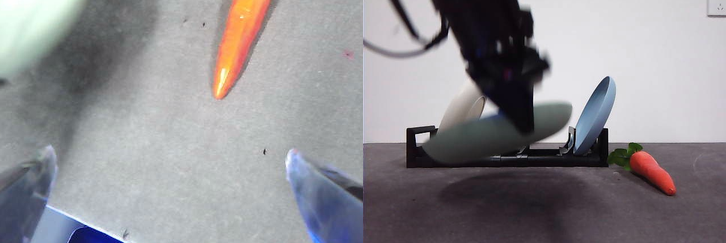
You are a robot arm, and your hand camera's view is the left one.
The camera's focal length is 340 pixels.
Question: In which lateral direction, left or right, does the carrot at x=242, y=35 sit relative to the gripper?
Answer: right

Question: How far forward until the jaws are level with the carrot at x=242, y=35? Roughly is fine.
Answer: 24 centimetres

